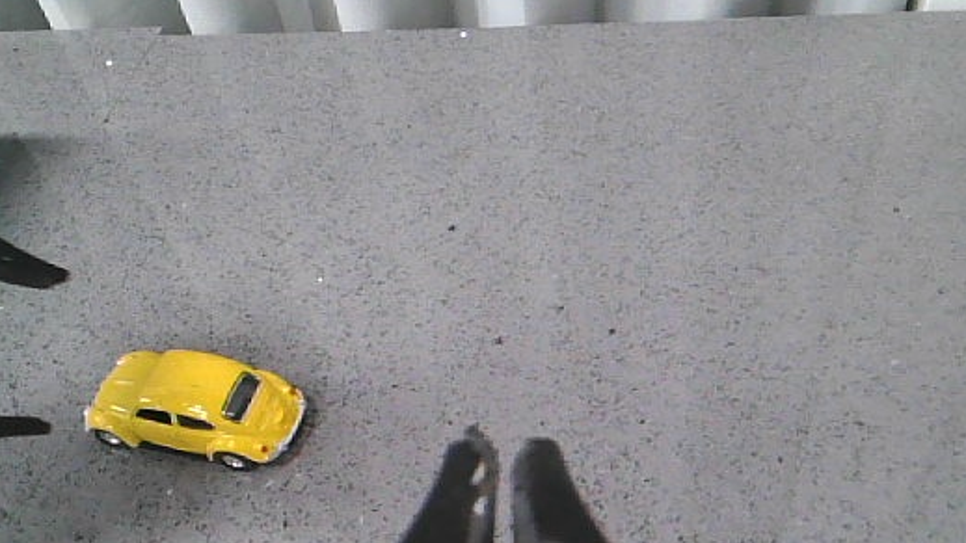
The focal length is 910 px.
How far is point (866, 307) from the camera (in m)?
0.471
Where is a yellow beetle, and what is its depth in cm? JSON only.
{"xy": [198, 402], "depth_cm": 43.1}
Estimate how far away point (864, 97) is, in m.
0.582
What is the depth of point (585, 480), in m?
0.422
